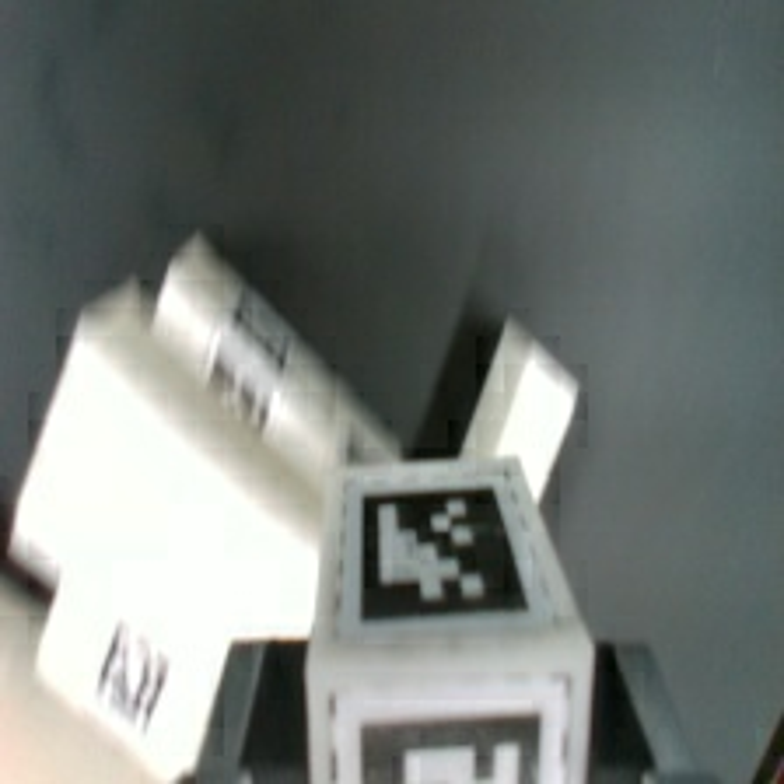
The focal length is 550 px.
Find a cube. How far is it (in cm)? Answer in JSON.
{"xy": [330, 418], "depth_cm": 21.1}
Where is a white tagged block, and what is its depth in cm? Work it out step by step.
Location: (523, 411)
Opposite edges: (481, 394), (570, 425)
Size in pixels = √((570 - 481)² + (425 - 394)²) = 94 px
True size ≈ 3.6 cm
Distance from the camera = focal length · true size / size in pixels = 550 · 3.6 / 94 = 21.1 cm
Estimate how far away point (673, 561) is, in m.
0.247
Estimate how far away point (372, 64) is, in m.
0.204
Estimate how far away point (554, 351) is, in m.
0.228
